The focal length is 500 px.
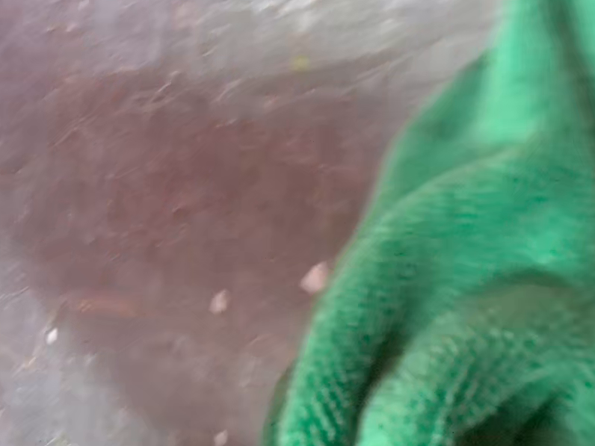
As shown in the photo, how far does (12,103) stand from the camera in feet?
1.416

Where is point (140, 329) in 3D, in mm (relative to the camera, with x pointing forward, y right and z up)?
(233, -63, -43)

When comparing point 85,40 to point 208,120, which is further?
point 85,40

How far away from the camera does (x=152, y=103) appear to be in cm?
26.5

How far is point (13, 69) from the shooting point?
44.5 centimetres

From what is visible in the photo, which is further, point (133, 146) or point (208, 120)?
point (133, 146)

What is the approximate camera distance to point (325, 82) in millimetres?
174

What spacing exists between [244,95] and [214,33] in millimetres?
41

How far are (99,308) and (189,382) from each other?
8.6 cm

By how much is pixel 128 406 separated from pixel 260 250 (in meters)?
0.096

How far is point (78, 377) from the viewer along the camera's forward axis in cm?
26.8

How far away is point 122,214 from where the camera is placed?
0.874ft

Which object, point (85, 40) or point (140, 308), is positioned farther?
point (85, 40)

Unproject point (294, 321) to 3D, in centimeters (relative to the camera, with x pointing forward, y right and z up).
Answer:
(16.2, 0.0, -2.9)

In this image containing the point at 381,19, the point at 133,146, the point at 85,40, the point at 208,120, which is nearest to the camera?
the point at 381,19

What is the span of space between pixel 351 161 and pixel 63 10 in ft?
0.984

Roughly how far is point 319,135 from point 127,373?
0.435 ft

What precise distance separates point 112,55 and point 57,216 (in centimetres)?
8.9

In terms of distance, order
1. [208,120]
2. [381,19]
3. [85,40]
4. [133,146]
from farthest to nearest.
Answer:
[85,40] > [133,146] > [208,120] > [381,19]

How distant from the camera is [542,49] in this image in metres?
0.083

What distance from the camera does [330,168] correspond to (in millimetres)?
164

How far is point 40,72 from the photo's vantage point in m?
0.395

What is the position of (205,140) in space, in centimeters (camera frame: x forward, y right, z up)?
(22.3, -3.4, 3.0)
